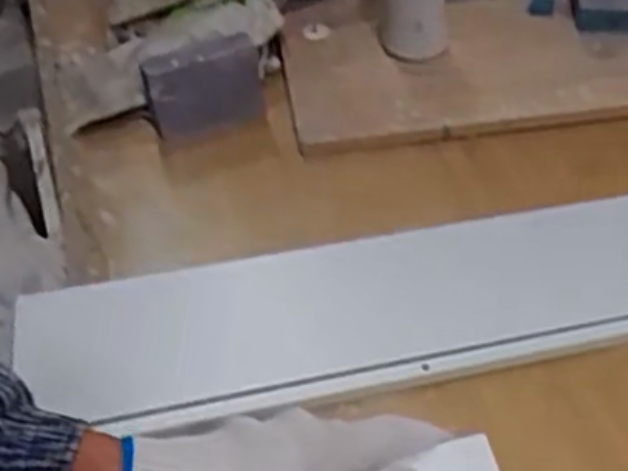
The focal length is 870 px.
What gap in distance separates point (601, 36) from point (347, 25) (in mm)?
263

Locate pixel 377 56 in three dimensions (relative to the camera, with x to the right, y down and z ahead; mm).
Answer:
(69, -181, 920)

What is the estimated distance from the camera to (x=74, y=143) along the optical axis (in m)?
0.843

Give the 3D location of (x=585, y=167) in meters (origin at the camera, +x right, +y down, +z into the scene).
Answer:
(0.254, -0.066, 0.799)

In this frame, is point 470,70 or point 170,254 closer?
point 170,254

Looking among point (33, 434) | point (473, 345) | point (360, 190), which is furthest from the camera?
point (360, 190)

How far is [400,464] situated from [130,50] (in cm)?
58.2

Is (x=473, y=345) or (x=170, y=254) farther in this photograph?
(x=170, y=254)

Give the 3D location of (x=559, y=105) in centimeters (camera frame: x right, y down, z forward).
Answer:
(23.2, -12.4, 81.4)

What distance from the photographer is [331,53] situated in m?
0.928

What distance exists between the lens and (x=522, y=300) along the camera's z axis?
0.635 meters

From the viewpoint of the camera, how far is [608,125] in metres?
0.813

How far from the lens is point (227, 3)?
897mm

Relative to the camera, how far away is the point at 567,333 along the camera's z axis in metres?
0.624

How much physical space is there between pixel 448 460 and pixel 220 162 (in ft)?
1.600

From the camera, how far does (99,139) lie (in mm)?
856

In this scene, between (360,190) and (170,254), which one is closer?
(170,254)

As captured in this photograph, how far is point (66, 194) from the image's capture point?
32.68 inches

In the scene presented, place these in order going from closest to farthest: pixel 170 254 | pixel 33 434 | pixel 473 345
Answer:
pixel 33 434
pixel 473 345
pixel 170 254

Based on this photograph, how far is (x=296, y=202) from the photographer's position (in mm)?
859

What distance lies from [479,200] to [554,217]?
5.51 inches

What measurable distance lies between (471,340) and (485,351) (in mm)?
13

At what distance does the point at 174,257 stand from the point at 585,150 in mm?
386
